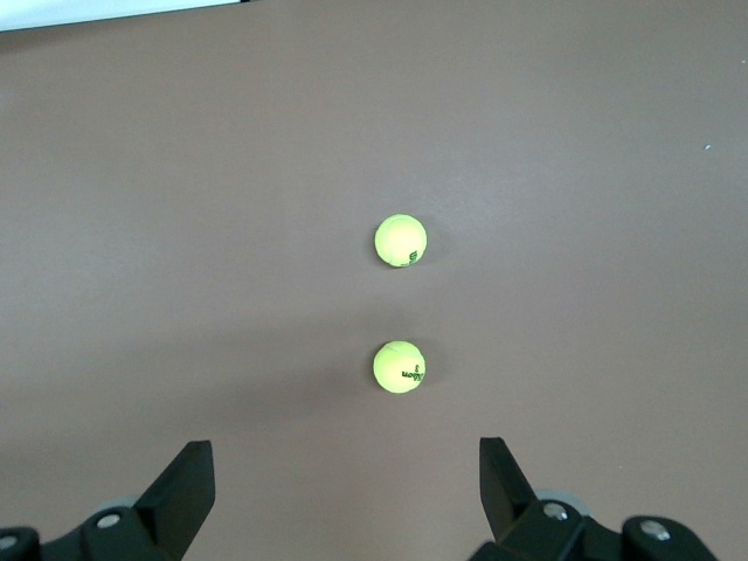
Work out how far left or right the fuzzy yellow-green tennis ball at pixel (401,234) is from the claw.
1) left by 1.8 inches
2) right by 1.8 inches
2)
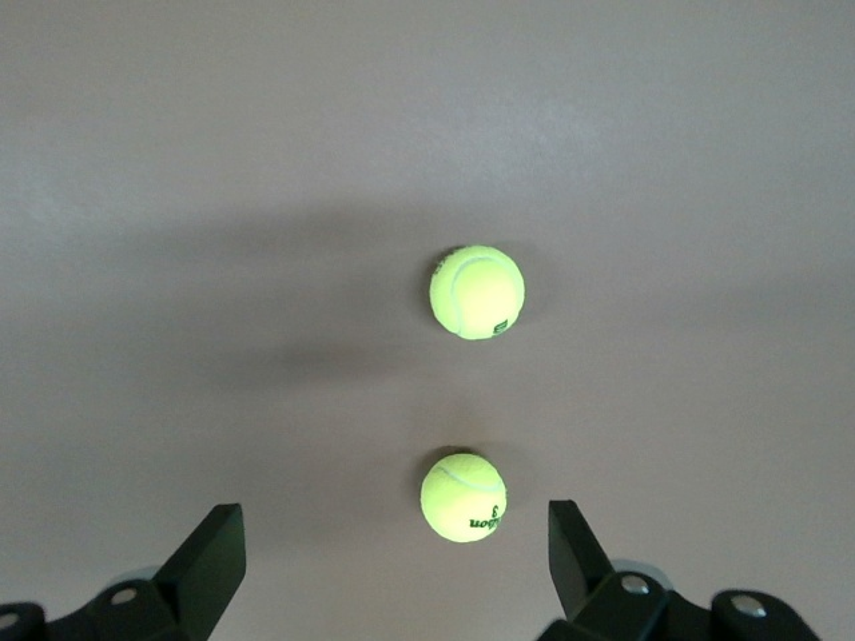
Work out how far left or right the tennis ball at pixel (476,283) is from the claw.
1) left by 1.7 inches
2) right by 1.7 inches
2)
